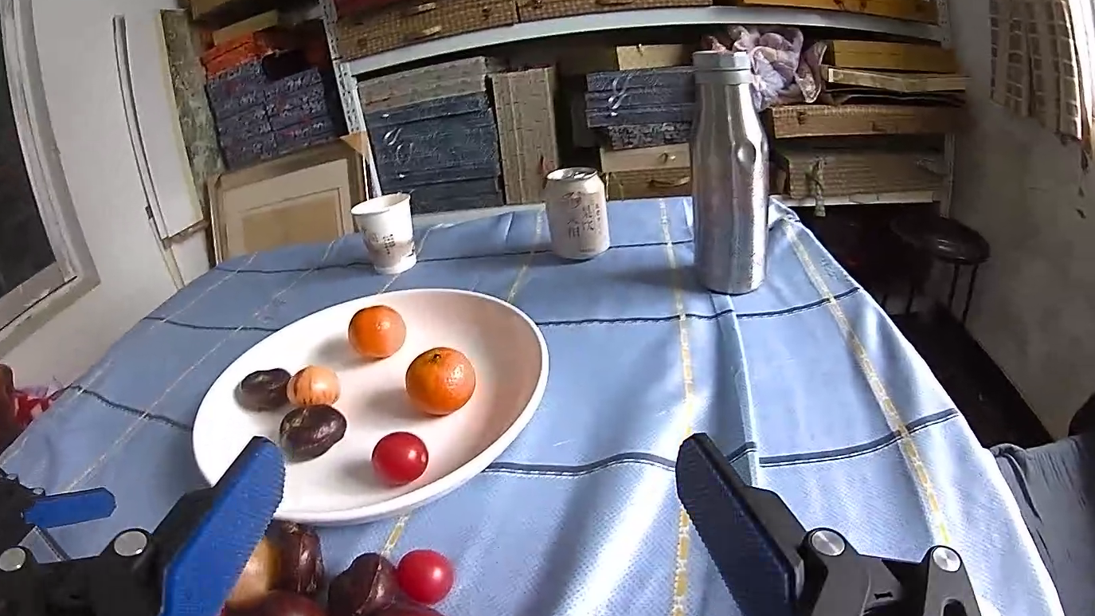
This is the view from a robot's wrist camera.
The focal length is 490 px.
Input: Is the orange near 440,378 narrow enough to fit between fingers with a 0.03m opening? Write 1 for yes and 0 for no.
Output: 0
Input: Is the orange near 440,378 positioned nearer to the camera than the cherry tomato near 423,573, or farther away from it? Answer with closer or farther.
Output: Farther.
Input: As seen in the frame, should the orange near 440,378 be carried up or down to reach the cherry tomato near 423,573?
Output: Down.
